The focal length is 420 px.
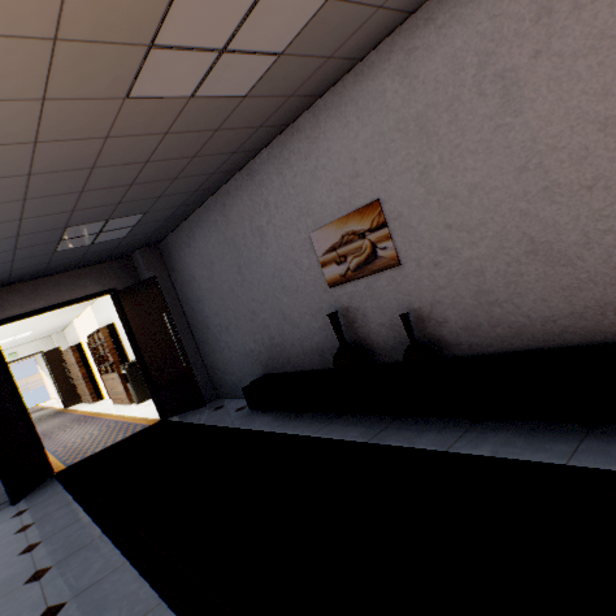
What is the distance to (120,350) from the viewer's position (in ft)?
34.9

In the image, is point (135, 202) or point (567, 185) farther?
point (135, 202)

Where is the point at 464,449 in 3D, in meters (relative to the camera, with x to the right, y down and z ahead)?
(1.07, 0.98, 2.93)

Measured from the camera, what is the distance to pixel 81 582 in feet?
9.06

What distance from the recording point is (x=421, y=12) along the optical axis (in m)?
3.17

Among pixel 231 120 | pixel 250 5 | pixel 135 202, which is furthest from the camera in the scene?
pixel 135 202

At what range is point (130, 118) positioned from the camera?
2992 millimetres

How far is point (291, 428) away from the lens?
4.54 metres

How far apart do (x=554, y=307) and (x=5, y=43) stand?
11.8ft

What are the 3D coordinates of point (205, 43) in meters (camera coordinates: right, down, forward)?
(-0.62, -1.57, 2.54)

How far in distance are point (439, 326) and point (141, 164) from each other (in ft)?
10.2

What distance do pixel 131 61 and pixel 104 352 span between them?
395 inches

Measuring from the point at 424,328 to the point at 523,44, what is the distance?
2161 mm

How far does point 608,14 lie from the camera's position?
2.52 m

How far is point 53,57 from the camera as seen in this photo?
2.13 m

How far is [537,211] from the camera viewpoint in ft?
9.93

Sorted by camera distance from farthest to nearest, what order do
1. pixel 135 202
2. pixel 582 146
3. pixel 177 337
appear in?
1. pixel 177 337
2. pixel 135 202
3. pixel 582 146

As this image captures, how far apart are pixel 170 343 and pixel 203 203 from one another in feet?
8.50

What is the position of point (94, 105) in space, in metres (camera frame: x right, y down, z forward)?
(-1.39, -1.30, 2.66)

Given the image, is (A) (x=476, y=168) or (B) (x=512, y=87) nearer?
(B) (x=512, y=87)

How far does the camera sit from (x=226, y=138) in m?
4.02

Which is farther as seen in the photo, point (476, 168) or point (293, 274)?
point (293, 274)

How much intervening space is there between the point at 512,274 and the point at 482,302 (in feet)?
1.06
